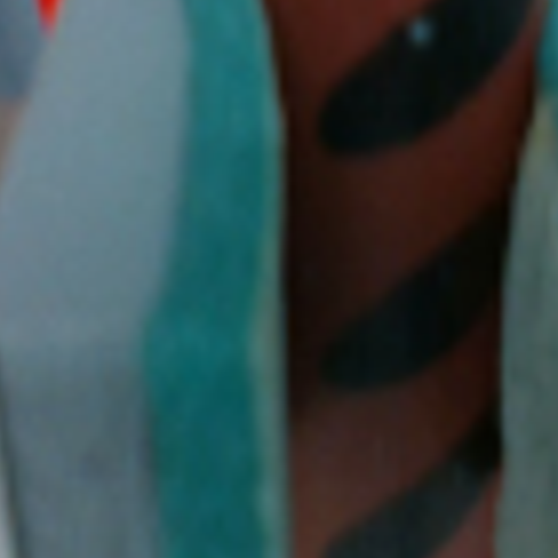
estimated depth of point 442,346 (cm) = 8
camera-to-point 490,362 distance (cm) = 8
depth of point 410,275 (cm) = 8
